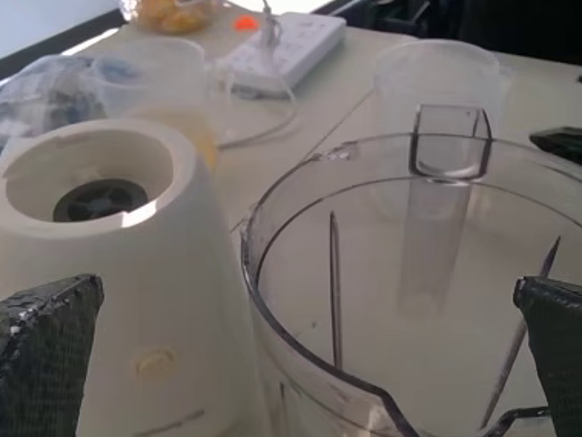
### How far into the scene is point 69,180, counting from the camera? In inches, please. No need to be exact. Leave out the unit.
12

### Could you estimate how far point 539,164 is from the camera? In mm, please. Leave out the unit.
222

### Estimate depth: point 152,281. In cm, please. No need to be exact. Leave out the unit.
26

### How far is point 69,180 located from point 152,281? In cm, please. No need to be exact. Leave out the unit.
8

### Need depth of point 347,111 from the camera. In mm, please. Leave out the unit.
615

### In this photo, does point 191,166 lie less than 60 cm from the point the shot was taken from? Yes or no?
Yes.

